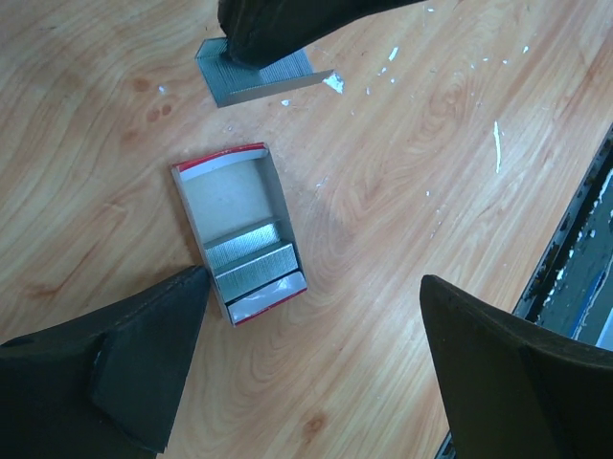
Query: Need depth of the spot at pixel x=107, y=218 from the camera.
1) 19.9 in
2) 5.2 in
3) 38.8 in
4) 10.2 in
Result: 2
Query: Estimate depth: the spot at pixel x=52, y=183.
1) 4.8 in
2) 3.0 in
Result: 1
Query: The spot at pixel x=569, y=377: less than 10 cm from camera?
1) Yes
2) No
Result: 1
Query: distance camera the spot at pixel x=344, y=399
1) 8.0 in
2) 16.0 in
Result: 1
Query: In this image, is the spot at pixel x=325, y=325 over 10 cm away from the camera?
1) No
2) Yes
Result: 2
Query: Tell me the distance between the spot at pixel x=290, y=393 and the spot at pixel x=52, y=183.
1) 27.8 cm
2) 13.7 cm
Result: 2
